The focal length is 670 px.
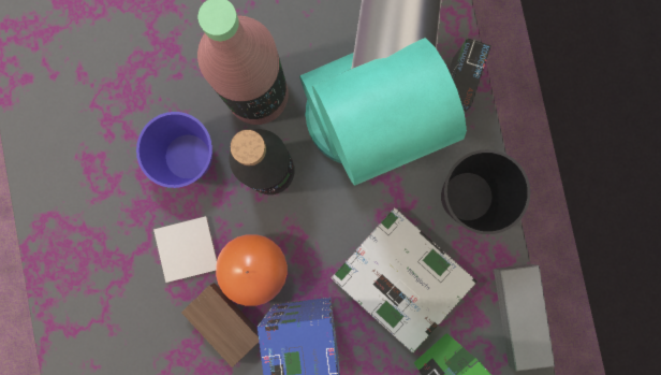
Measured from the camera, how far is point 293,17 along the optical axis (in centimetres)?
82.9

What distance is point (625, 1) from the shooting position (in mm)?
1168

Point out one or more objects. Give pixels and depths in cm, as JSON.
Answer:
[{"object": "cup", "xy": [174, 149], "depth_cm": 81.3}, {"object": "bottle", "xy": [261, 161], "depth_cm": 60.9}, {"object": "tile", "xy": [186, 248], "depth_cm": 80.2}, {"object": "box", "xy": [404, 279], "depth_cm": 78.8}]

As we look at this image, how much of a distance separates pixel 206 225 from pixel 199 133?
4.34 inches

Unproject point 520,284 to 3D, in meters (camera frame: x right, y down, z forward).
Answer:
(0.215, 0.110, 0.774)

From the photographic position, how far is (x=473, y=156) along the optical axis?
72.5 cm

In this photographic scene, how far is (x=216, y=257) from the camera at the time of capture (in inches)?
31.71

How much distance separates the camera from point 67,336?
2.633 feet

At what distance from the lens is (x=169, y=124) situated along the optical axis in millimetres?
769

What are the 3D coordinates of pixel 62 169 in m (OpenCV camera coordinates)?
(-0.332, -0.023, 0.816)

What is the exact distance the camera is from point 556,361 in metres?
1.609

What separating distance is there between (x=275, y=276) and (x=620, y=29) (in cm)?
81.9

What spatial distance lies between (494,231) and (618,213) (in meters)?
0.762

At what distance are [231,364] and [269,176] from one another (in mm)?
245

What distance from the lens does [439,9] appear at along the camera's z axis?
59.4 cm
